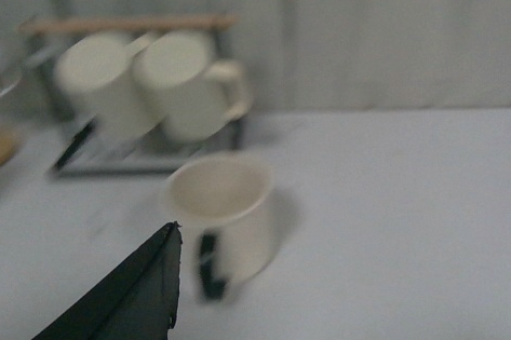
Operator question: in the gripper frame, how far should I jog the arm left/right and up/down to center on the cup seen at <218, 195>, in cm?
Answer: Left 9.8 cm, down 21.6 cm
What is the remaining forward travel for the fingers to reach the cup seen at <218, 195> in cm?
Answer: 27.7 cm
